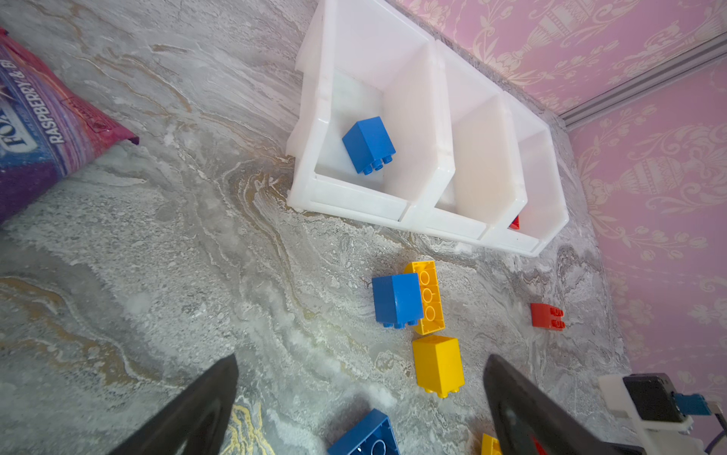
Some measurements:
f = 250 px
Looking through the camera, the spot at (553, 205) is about 35.3 cm away.
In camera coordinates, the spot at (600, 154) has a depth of 66.2 cm.
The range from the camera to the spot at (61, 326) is 13.7 cm.
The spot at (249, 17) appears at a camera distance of 24.3 cm.
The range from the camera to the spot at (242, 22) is 23.8 cm.
